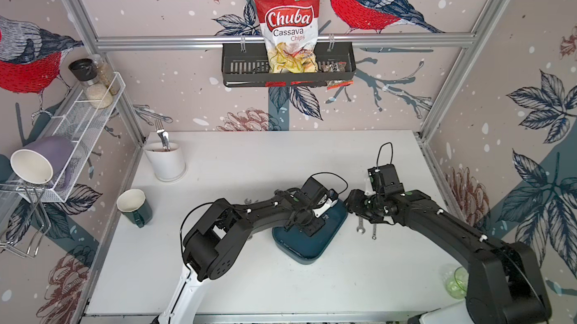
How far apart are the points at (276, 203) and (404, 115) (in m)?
0.833
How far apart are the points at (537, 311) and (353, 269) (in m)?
0.466
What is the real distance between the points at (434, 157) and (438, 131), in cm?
10.5
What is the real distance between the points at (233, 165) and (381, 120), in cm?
63.6
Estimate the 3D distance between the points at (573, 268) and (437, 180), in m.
0.477
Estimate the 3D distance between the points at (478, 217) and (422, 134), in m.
0.413
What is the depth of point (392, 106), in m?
1.210
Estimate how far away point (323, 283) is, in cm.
86.7
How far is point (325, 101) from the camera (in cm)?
118.9
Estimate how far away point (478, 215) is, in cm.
97.3
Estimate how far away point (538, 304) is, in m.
0.447
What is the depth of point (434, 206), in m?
0.608
